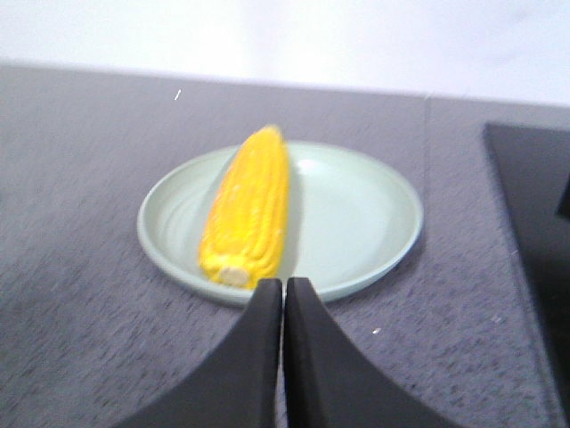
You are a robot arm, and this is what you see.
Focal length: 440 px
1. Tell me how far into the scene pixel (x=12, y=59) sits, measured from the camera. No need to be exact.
Maybe 75 centimeters.
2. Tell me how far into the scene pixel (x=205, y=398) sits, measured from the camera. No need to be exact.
Maybe 6 centimeters.
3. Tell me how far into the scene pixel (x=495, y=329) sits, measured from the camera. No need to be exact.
Maybe 26 centimeters.
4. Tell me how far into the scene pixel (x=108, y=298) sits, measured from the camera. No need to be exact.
Maybe 27 centimeters.
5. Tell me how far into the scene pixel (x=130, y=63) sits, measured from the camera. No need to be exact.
Maybe 71 centimeters.
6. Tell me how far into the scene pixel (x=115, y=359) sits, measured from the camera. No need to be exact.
Maybe 23 centimeters.
